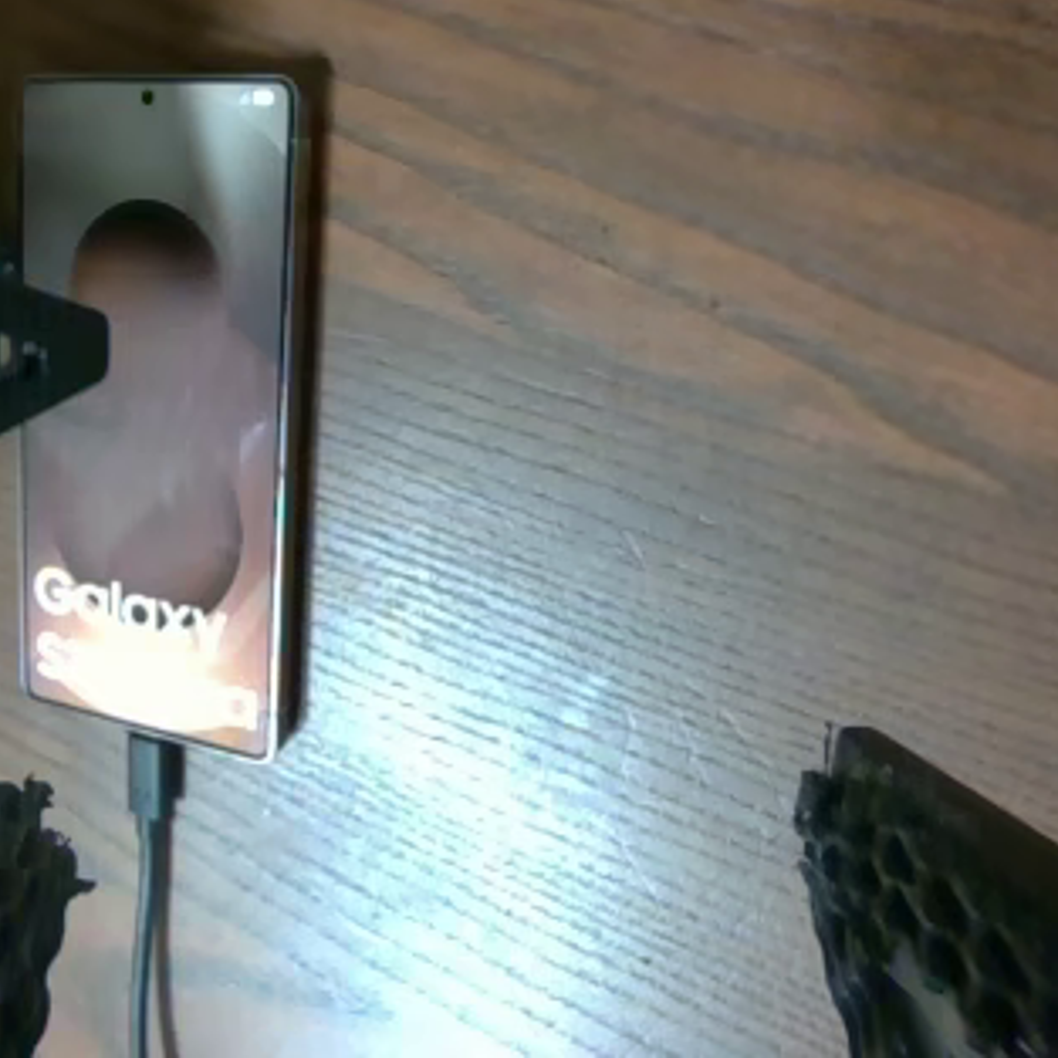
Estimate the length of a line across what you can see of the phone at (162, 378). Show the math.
Actual size: about 15.7 cm
Edge pixels: (162, 79), (162, 731)
Size in the image = 731 - 79 = 652 px
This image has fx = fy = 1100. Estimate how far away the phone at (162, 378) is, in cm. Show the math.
Distance = focal length * actual size / size in the image = 1100 * 15.7 / 652 = 26.5 cm
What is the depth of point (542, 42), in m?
0.23
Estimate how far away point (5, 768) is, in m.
0.31
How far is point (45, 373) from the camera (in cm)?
23.2
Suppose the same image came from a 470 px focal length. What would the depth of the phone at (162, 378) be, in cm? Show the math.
Distance = focal length * actual size / size in the image = 470 * 15.7 / 652 = 11.3 cm
